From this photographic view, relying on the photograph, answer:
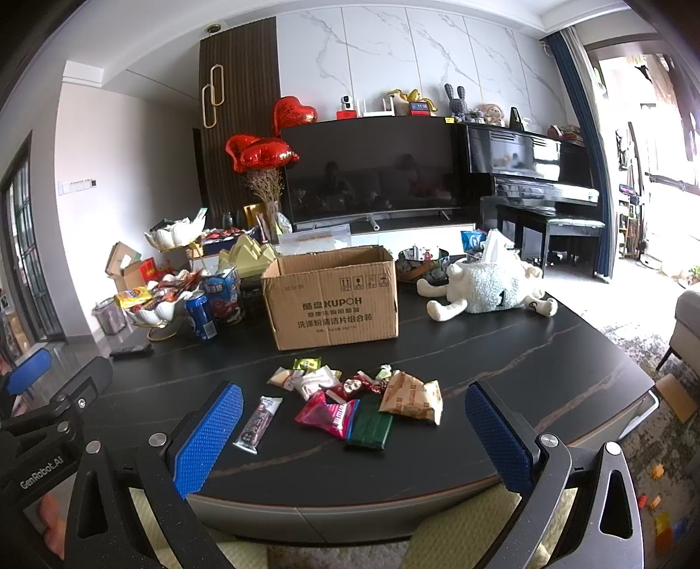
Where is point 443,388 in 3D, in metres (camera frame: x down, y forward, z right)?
(0.131, 0.374, 0.134)

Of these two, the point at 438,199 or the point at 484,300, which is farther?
the point at 438,199

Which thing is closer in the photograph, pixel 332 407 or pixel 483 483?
pixel 483 483

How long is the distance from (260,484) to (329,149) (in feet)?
6.043

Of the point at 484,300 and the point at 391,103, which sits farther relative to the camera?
the point at 391,103

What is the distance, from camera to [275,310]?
18.28 inches

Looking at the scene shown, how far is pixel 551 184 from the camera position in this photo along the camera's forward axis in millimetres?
1345

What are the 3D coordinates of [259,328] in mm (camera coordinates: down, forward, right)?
(63, 599, -221)

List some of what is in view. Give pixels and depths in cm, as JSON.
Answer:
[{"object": "black piano", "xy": [530, 171], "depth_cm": 158.1}, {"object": "dark table", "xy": [525, 372], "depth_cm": 36.6}, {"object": "big dark television", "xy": [372, 171], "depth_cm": 169.8}, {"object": "white plush sheep", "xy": [486, 289], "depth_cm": 52.2}]

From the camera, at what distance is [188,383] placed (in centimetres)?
42.9

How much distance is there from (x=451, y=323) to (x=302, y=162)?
1.588 m

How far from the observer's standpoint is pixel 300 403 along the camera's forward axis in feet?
1.237

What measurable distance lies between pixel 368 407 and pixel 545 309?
443 millimetres

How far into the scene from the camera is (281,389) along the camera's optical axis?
41.0cm

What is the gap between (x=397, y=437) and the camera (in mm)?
305

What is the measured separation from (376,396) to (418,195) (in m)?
1.726

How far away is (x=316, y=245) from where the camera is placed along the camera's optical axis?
0.726 meters

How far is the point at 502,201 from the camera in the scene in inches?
56.19
